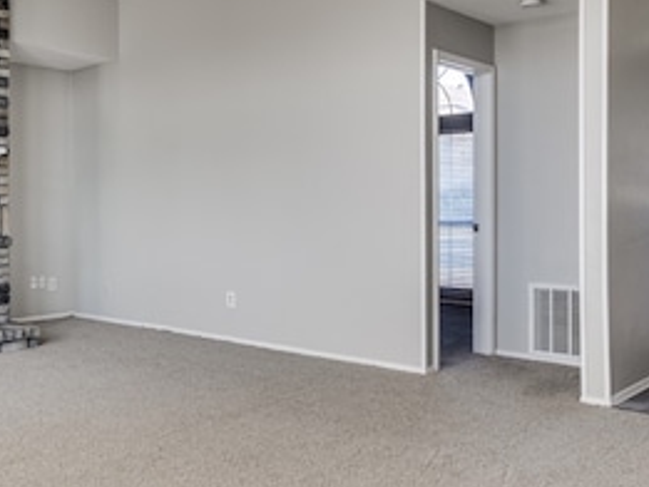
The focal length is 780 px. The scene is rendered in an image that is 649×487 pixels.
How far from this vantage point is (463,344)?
6279 mm

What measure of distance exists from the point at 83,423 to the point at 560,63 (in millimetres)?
3945

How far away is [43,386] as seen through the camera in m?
4.29

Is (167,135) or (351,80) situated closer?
(351,80)

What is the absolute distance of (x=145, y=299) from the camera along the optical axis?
6.47 metres

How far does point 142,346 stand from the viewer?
557 cm

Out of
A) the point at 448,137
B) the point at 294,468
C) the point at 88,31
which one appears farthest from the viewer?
the point at 448,137

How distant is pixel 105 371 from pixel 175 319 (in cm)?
155

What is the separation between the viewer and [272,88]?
5.66 metres

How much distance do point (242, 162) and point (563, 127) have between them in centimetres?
215

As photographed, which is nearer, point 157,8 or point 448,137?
point 157,8

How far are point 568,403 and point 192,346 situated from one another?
2.44m

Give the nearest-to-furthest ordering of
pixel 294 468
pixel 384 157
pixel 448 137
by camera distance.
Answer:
pixel 294 468
pixel 384 157
pixel 448 137

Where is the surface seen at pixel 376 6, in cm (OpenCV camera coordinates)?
(31, -152, 516)

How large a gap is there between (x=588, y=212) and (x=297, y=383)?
1.81 metres

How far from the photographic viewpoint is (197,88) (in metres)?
6.06

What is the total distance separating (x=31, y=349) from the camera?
5.31m

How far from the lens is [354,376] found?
16.2 feet

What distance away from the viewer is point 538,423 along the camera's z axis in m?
4.12

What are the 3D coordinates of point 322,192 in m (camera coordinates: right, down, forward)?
(-0.05, -0.35, 5.47)

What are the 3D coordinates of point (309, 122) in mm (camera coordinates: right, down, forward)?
(-126, -836, 5503)

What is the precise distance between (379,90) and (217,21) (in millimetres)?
1546
